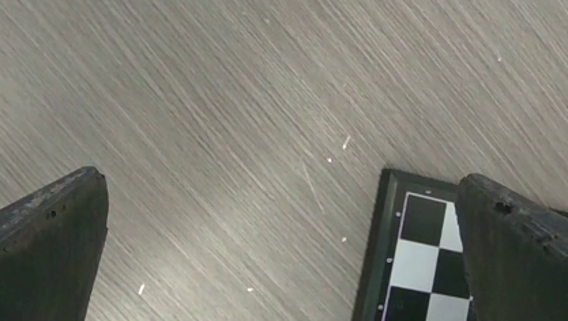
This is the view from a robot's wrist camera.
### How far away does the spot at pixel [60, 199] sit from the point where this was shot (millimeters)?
123 mm

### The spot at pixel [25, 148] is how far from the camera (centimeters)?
35.5 cm

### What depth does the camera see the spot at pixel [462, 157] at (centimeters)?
43.9 cm

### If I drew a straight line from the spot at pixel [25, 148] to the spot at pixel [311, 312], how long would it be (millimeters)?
211 mm

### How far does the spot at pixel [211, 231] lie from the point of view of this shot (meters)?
0.386 m

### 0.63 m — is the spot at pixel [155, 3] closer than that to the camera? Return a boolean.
True

